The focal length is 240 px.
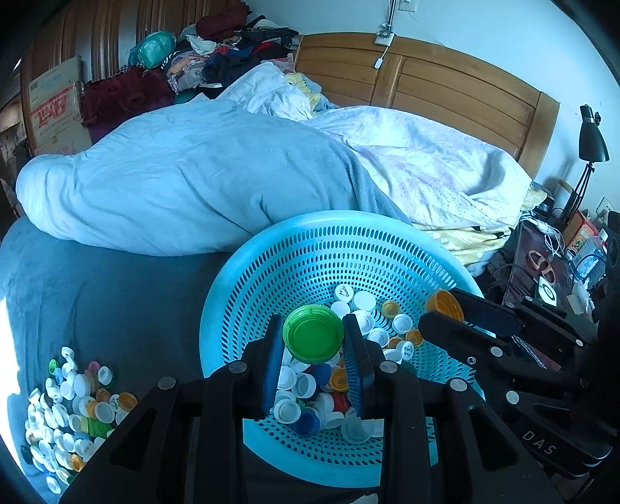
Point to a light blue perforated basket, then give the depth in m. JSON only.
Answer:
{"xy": [310, 240], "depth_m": 0.357}

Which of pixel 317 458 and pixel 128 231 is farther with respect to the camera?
pixel 128 231

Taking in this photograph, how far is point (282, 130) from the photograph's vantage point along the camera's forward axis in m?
0.545

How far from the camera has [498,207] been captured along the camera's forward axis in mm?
400

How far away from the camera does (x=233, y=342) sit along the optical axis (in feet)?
0.857

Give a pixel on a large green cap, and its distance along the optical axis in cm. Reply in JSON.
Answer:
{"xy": [313, 334], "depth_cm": 11.6}

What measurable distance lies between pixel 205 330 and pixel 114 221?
0.443m

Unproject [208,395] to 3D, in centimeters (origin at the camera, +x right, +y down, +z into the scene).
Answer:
(-3.2, 4.2, 6.2)

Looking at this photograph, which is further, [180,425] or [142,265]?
[142,265]

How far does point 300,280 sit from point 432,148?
1.776 ft

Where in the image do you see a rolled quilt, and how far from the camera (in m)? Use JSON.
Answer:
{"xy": [186, 186], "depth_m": 0.472}

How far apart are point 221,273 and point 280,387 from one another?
0.154m

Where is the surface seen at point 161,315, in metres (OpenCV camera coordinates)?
(-0.254, 0.090, 0.340)

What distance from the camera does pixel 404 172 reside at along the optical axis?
0.468 metres

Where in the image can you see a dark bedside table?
[524, 251]

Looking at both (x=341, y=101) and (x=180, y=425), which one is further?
(x=341, y=101)

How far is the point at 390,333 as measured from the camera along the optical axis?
344 mm

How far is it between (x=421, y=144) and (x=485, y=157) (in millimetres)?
204

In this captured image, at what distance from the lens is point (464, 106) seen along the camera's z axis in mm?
644

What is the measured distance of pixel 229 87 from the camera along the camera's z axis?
0.972 meters

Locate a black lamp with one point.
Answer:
[591, 140]

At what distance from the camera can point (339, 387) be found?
260 millimetres
